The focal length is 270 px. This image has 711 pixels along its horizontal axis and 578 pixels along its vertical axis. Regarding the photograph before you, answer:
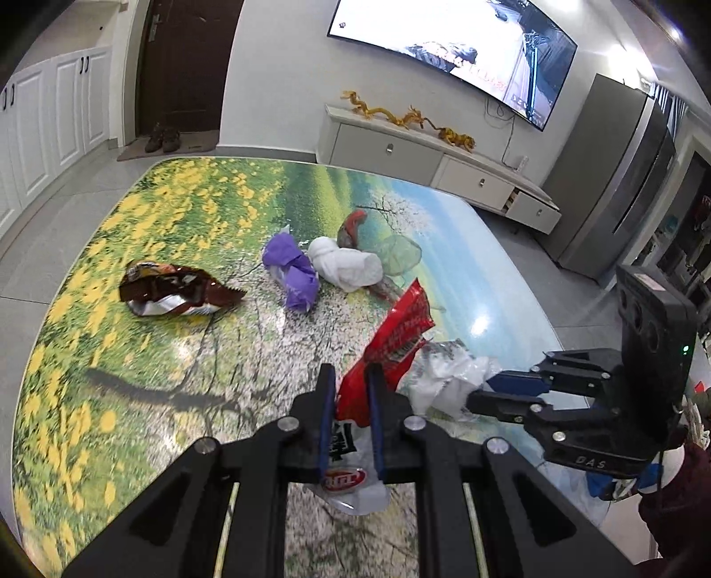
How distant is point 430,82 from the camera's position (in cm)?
114.5

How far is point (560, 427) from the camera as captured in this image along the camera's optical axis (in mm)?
110

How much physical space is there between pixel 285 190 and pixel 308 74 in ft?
4.219

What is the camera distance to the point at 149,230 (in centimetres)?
22.9

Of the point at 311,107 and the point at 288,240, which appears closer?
the point at 288,240

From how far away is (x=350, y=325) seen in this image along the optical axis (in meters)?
0.219

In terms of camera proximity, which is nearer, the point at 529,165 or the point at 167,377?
the point at 167,377

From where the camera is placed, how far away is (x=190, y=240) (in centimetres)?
23.4

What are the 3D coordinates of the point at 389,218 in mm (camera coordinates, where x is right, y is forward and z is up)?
(50, 351, 107)

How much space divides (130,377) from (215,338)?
0.073 m

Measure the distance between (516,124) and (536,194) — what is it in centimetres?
52.4

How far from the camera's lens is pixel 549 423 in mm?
115

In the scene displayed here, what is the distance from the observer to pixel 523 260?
1520 mm

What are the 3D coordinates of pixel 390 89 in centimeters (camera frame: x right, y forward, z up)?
(21.5, 117.8, 117.2)

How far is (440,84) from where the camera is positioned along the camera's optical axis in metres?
1.157

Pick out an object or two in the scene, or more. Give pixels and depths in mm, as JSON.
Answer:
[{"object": "white printed sachet", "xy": [351, 471], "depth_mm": 97}, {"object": "brown foil snack bag", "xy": [173, 294], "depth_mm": 168}, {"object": "crumpled red foil snack wrapper", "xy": [393, 340], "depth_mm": 118}]

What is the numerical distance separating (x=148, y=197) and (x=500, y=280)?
0.483m

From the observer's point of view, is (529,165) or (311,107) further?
(529,165)
